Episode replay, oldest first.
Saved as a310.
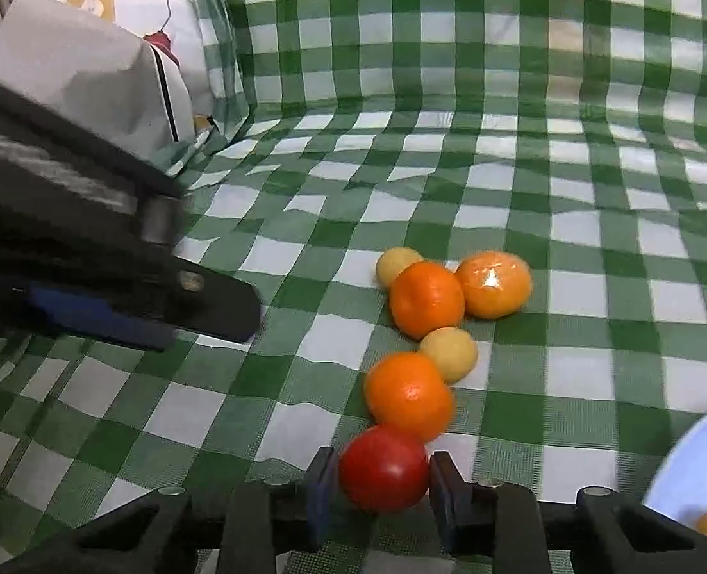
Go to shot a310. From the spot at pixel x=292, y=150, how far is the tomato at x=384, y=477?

357 mm

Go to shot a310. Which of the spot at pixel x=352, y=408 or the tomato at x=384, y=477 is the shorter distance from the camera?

the tomato at x=384, y=477

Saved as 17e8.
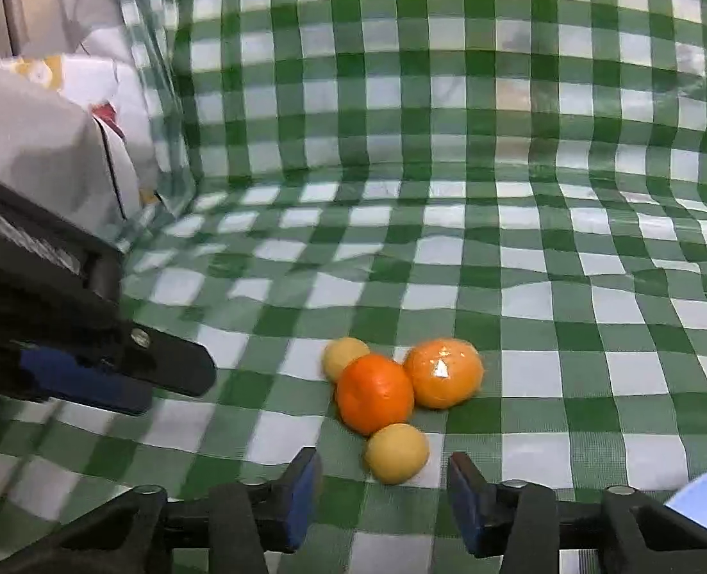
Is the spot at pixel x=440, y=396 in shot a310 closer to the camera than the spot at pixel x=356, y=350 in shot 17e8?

yes

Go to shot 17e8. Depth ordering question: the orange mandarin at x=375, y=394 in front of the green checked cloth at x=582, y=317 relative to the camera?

yes

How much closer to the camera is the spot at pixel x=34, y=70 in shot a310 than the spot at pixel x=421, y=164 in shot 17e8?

168 mm

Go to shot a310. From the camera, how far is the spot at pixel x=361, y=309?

256 mm

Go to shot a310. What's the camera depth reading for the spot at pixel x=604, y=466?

167 mm

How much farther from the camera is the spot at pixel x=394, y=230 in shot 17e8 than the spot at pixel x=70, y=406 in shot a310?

161 mm

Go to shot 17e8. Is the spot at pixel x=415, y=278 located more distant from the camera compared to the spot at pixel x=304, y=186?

no

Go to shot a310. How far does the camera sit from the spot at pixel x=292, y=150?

428 mm

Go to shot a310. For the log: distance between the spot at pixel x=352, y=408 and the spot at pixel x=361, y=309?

63 mm

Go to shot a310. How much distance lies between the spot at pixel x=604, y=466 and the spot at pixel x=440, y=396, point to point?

77 mm

